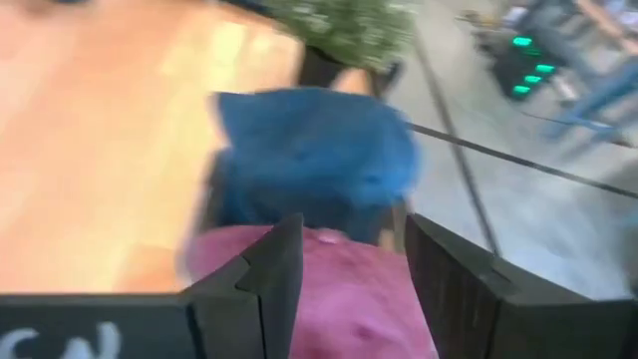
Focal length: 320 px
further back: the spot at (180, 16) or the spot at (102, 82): spot at (180, 16)
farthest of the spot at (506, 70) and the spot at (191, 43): spot at (506, 70)
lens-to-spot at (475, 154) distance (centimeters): 248
